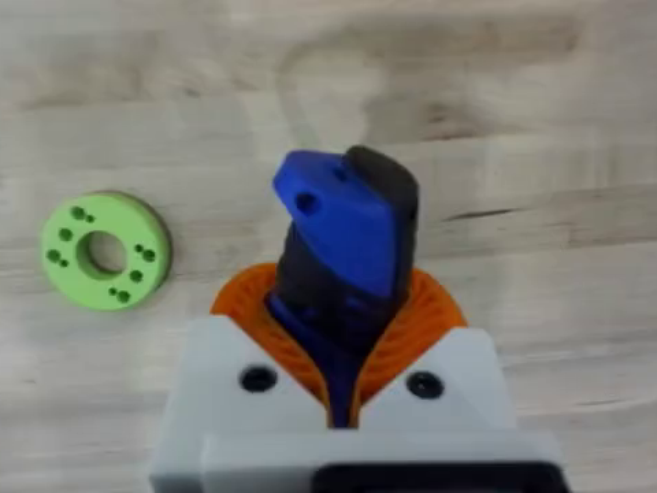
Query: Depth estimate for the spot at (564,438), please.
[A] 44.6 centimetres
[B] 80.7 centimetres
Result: [A] 44.6 centimetres
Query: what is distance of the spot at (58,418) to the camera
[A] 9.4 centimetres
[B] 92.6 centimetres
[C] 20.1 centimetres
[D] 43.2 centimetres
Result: [D] 43.2 centimetres
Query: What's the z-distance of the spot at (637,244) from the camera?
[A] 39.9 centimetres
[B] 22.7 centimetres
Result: [A] 39.9 centimetres
